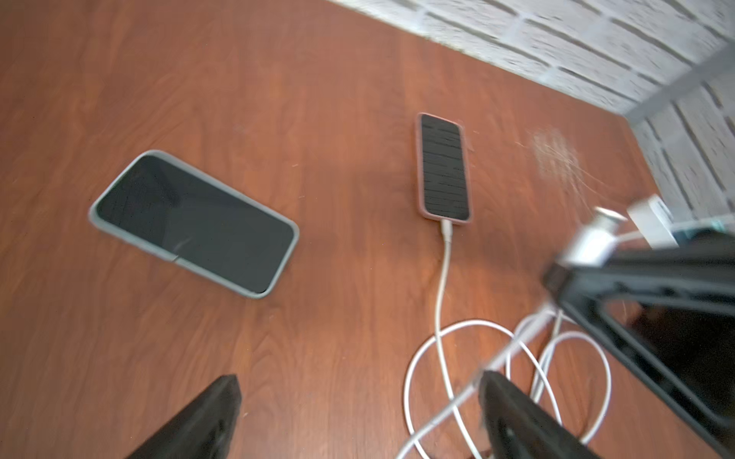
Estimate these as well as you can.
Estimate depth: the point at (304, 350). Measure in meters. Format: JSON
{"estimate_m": 0.224}

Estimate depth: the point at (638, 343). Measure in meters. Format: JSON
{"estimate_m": 0.095}

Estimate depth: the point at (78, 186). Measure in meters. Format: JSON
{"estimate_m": 0.210}

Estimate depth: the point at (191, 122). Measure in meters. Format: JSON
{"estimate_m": 0.257}

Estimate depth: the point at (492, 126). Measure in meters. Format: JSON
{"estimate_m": 0.409}

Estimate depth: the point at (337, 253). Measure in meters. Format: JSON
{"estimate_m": 0.260}

